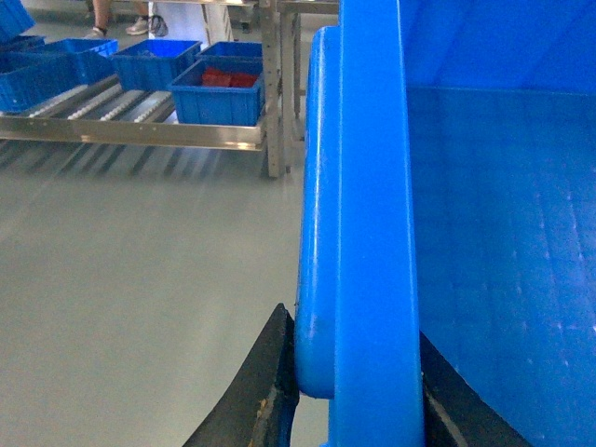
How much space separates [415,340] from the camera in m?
0.067

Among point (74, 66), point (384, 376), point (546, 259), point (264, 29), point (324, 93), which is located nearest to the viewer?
point (384, 376)

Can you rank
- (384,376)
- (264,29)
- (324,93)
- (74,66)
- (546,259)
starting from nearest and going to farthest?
(384,376), (324,93), (546,259), (264,29), (74,66)

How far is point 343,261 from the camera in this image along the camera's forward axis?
0.072 m

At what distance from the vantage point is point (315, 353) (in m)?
0.073

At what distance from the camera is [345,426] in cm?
6.4

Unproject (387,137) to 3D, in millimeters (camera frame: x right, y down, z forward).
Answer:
(17, -20, 79)

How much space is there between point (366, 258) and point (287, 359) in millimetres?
28

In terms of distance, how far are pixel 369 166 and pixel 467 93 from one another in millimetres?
249

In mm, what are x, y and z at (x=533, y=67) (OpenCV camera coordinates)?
(161, -117, 265)

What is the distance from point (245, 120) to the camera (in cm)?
148.6

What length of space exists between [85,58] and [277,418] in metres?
2.301

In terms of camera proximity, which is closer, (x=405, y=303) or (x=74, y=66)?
(x=405, y=303)

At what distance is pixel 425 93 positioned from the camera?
28.2 centimetres

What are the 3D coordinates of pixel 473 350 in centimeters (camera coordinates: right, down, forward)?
(9.5, 6.8, 21.4)

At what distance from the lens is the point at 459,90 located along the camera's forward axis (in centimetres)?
28.3

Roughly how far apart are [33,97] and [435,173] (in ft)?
6.248

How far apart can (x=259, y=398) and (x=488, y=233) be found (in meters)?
0.220

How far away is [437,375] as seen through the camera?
2.70 inches

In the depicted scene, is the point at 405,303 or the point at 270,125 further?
the point at 270,125

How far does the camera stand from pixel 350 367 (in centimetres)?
6.7

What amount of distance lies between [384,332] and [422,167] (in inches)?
8.44
